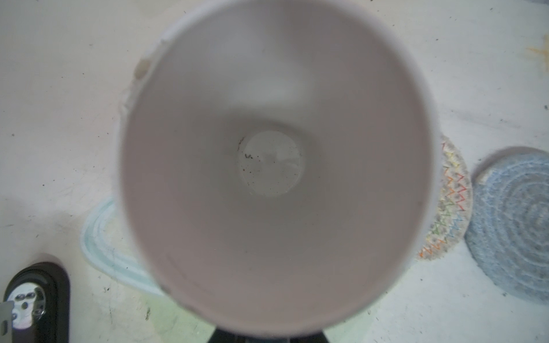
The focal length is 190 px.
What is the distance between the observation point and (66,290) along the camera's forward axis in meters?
0.143

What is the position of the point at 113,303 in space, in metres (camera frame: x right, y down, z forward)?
(-0.121, 0.092, 0.145)

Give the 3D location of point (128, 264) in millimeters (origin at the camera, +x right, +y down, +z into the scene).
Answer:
(-113, 67, 149)

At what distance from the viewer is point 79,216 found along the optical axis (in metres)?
0.152

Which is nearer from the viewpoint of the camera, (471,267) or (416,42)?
(471,267)

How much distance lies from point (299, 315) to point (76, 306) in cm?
18.9

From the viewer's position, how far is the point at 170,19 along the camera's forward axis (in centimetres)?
17.6

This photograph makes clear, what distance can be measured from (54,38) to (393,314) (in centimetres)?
36.5

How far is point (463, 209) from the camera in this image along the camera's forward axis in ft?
0.516

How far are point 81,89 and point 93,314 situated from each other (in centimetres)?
17.4

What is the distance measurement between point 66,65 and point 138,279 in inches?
7.45

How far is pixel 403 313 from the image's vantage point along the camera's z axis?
15.1 cm

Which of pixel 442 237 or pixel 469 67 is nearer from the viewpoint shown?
pixel 442 237

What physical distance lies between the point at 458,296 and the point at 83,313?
0.281 metres

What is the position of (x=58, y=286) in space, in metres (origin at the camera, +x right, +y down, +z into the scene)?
(-0.158, 0.079, 0.140)

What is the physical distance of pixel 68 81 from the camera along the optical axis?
0.166 m

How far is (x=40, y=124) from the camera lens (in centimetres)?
16.0

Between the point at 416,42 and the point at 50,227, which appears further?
the point at 416,42

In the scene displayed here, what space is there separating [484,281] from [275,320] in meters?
0.193

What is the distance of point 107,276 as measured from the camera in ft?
0.483

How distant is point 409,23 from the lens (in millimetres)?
183
